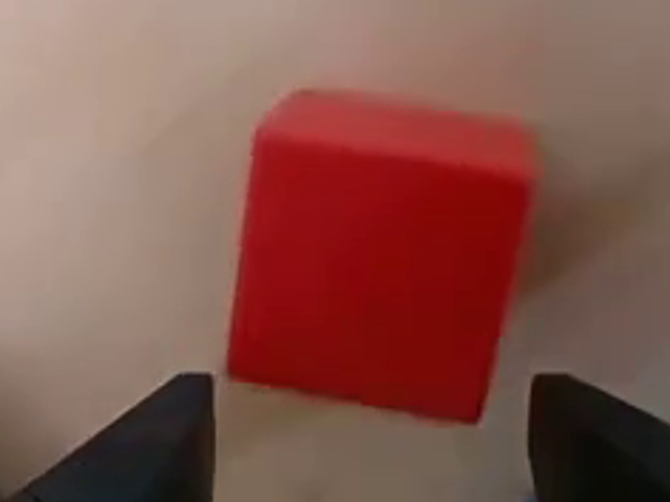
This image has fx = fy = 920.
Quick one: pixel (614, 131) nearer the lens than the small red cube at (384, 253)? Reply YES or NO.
NO
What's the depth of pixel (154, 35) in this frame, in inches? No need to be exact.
5 inches
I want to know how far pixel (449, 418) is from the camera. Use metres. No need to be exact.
0.10 metres
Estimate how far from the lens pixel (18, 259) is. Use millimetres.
134 millimetres
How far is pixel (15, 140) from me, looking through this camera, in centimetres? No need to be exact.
13 centimetres
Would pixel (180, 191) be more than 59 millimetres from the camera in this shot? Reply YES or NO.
YES
